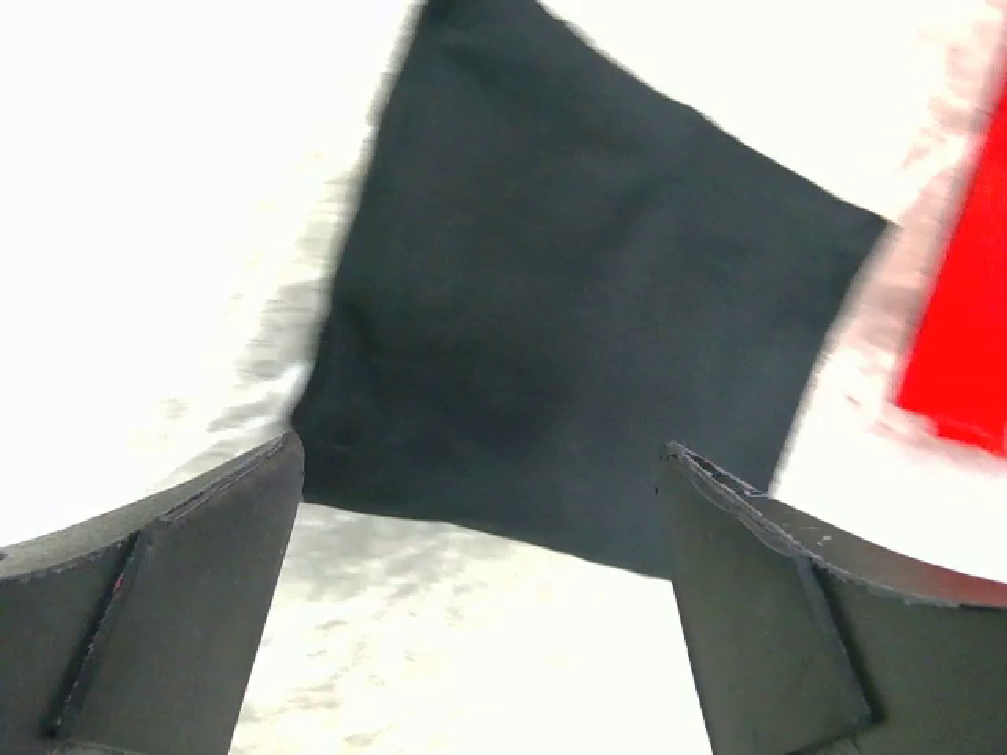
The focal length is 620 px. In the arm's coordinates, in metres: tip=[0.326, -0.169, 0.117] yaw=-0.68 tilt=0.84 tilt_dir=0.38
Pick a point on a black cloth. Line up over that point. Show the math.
Black cloth: at (582, 282)
Spot straight below the gripper: (357, 382)
Offset right in the image ~ 0.104 m
Offset up in the image ~ 0.039 m
Image right, in the arm's axes = (cos(yaw), sin(yaw)) = (cos(-0.68), sin(-0.68)) = (0.778, -0.629)
Image up, in the arm's axes = (-sin(yaw), cos(yaw)) = (0.629, 0.778)
Move = offset right * image right + offset up * image up = 0.104 * (0.778, -0.629) + 0.039 * (0.629, 0.778) = (0.105, -0.035) m
New position = tip + move = (0.326, -0.169) + (0.105, -0.035) = (0.431, -0.204) m
Distance to move = sqrt(0.105**2 + (-0.035)**2) = 0.111 m
Lined up before moving (within 0.02 m)? 0.111 >= 0.02, so no
